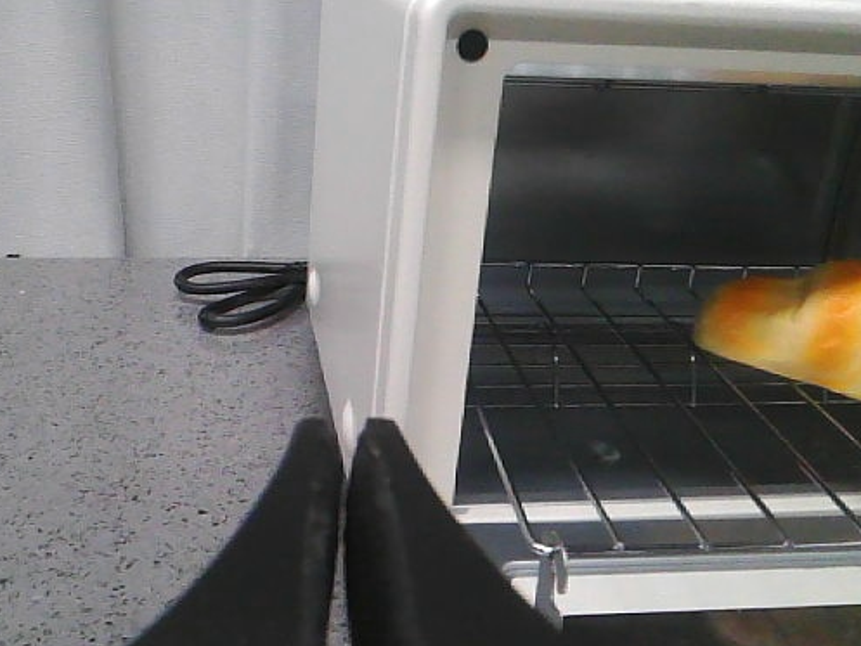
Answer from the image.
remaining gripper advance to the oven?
approximately 366 mm
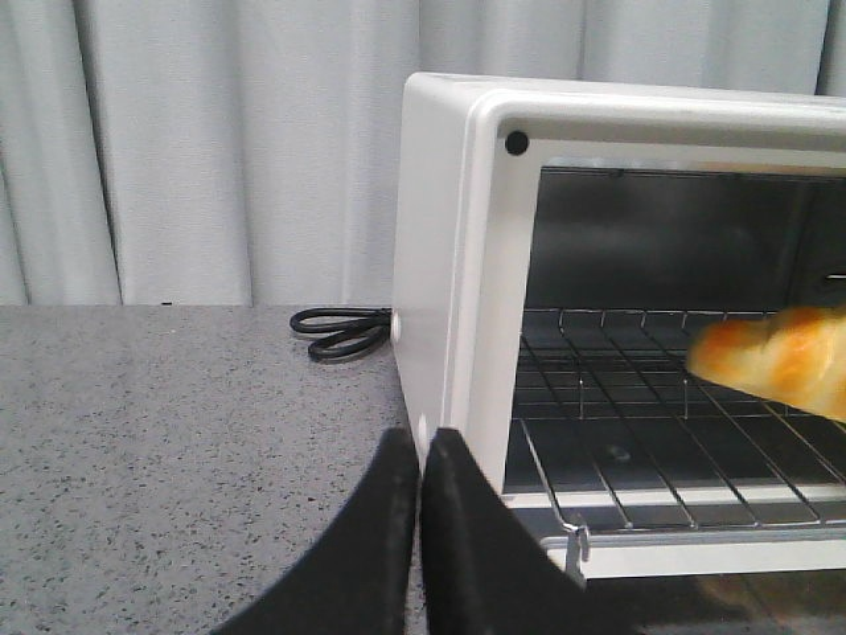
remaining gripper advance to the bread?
approximately 161 mm
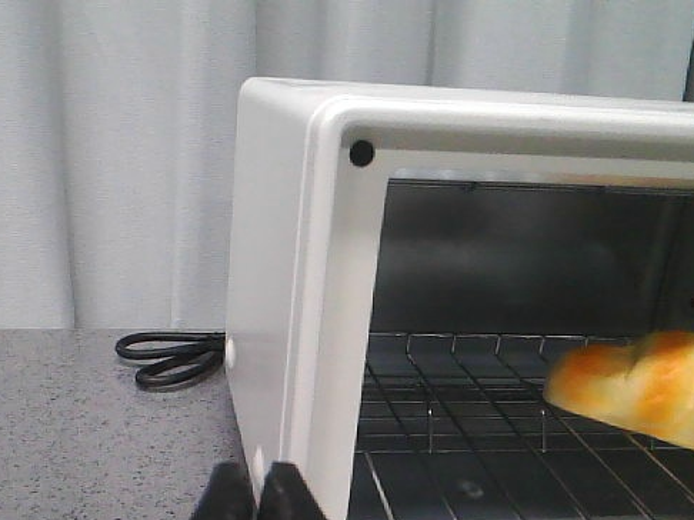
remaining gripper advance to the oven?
approximately 365 mm
